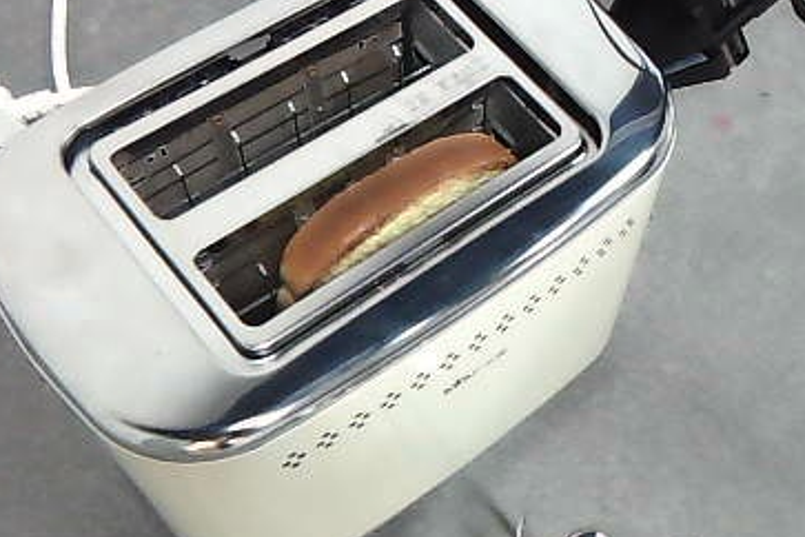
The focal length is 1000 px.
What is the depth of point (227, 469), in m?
0.33
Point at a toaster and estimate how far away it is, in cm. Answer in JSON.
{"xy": [131, 223], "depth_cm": 34.2}
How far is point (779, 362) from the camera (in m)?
0.55
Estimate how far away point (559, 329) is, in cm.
43.5
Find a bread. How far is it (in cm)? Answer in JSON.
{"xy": [386, 203], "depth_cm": 35.4}
